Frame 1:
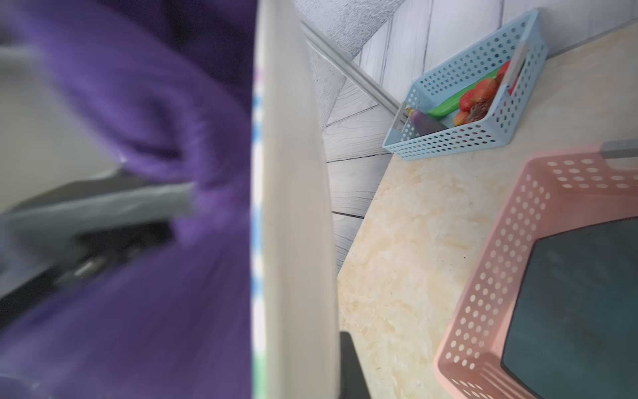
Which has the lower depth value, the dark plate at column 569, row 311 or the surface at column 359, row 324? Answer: dark plate at column 569, row 311
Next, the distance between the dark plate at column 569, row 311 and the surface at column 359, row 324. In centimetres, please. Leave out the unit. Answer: 36.2
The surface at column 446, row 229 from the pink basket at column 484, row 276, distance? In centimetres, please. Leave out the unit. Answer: 15.2
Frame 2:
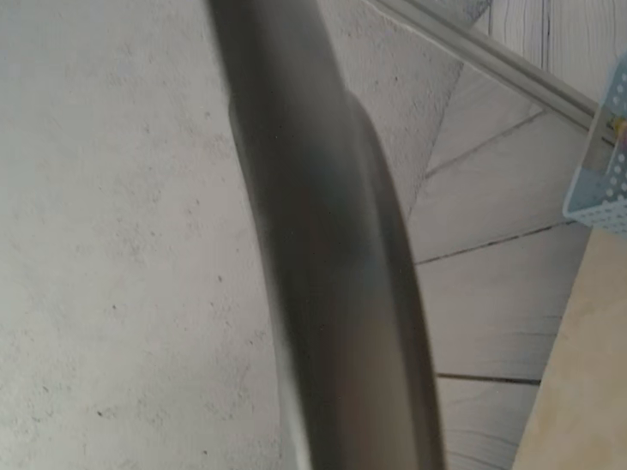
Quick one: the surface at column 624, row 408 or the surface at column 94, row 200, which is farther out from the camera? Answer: surface at column 94, row 200
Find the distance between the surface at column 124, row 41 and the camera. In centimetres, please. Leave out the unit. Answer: 66.7
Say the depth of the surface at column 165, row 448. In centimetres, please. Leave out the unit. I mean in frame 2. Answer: 64.2
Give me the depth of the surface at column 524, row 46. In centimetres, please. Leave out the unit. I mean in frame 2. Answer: 71.1
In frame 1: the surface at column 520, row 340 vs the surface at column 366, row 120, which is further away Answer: surface at column 366, row 120
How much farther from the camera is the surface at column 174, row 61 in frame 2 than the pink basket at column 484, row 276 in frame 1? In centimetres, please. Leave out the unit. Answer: 39.0
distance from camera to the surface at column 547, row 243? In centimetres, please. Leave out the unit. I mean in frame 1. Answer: 28.5
